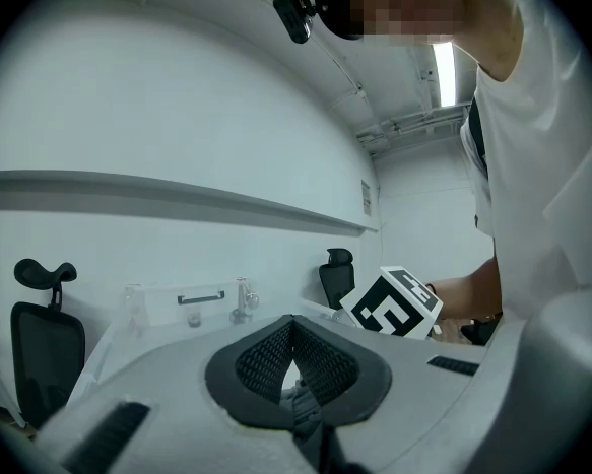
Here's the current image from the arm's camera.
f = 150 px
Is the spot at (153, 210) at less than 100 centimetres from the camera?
Yes

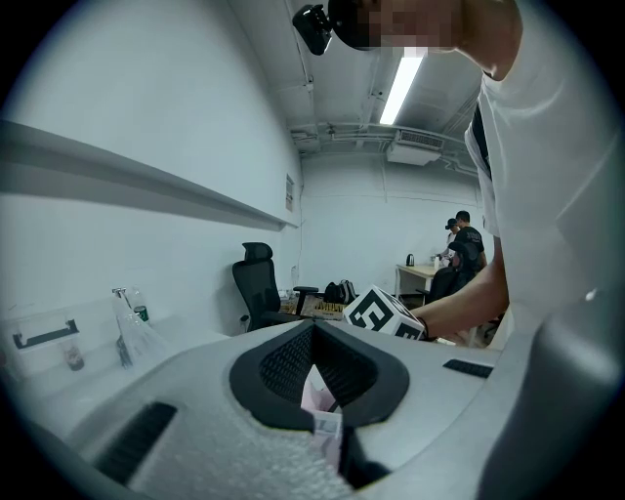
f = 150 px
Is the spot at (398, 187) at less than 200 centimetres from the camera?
No

